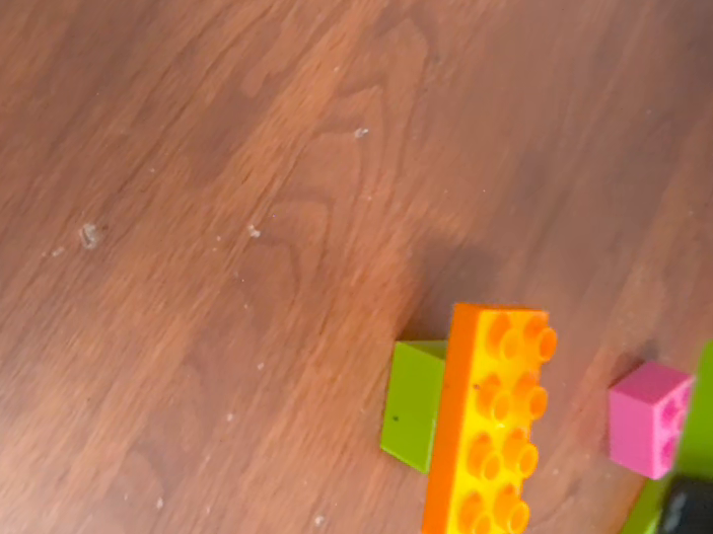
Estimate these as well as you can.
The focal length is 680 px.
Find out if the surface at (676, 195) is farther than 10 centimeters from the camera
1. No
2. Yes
2
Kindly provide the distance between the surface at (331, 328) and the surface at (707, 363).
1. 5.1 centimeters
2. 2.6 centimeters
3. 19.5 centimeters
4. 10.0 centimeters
4
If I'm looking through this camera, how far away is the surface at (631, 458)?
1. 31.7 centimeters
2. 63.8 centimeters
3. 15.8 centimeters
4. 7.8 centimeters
1
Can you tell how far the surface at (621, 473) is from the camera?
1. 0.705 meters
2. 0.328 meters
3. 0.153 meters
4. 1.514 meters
2
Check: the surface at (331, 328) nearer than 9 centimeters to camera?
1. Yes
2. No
2
